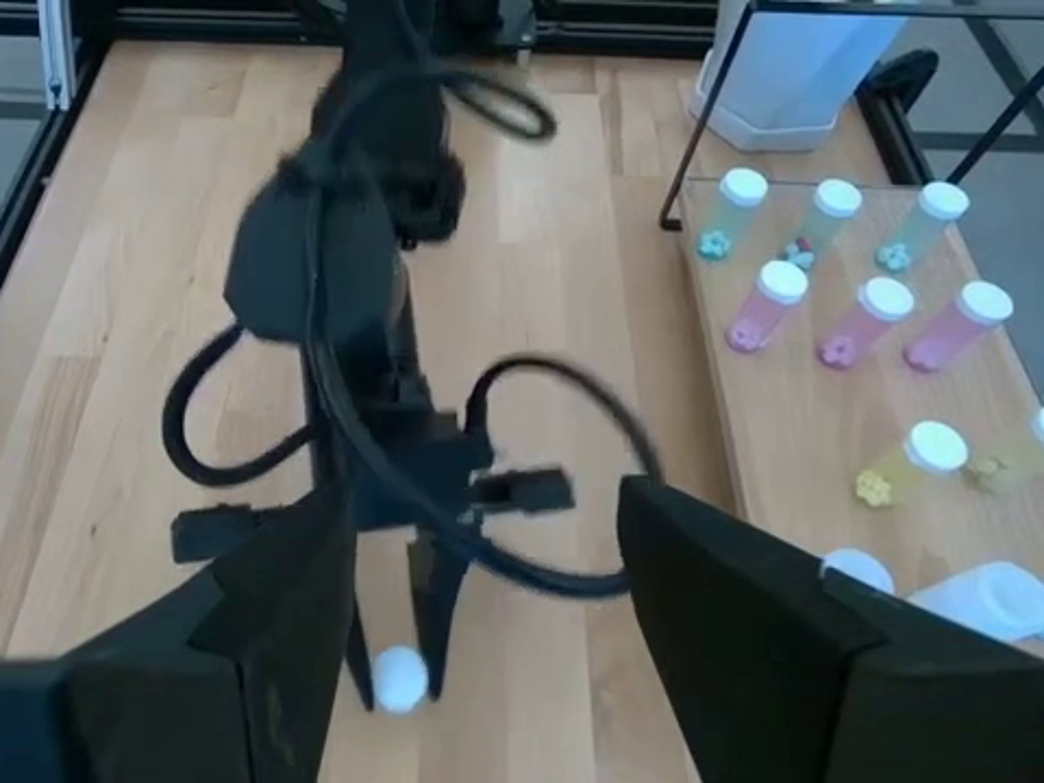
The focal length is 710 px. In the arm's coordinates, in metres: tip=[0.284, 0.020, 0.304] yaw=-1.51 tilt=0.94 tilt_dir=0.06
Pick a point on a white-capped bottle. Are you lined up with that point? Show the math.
White-capped bottle: at (403, 684)
Spot straight below the gripper: (441, 743)
Gap right in the image: about -0.019 m
Gap up in the image: about 0.017 m
Image right, in the arm's axes = (cos(yaw), sin(yaw)) = (cos(-1.51), sin(-1.51)) = (0.061, -0.998)
Image up, in the arm's axes = (-sin(yaw), cos(yaw)) = (0.998, 0.061)
Move = gap right * image right + gap up * image up = -0.019 * (0.061, -0.998) + 0.017 * (0.998, 0.061) = (0.016, 0.020) m
Goal = tip + move = (0.284, 0.020) + (0.016, 0.020) = (0.300, 0.040) m
Distance to move = sqrt(0.016^2 + 0.020^2) = 0.026 m
Lined up (within 0.02 m)? 0.026 >= 0.02, so no
